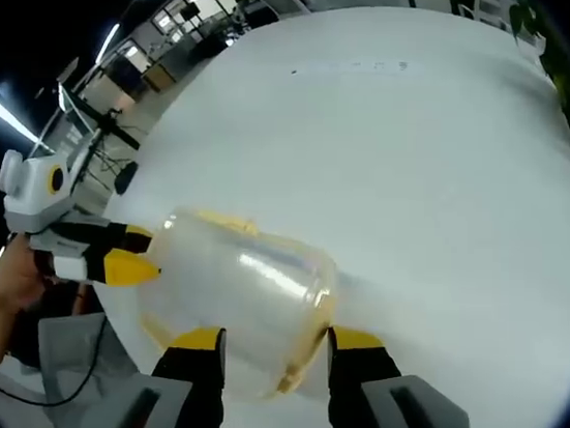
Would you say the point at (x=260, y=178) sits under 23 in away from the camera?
Yes.
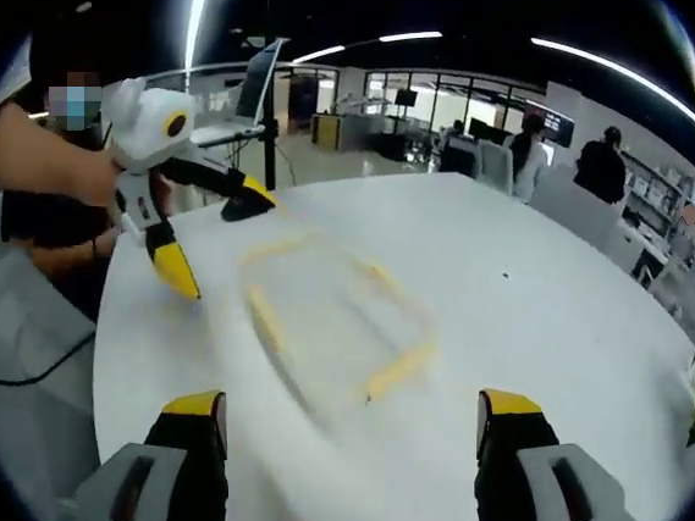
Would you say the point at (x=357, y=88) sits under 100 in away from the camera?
No.
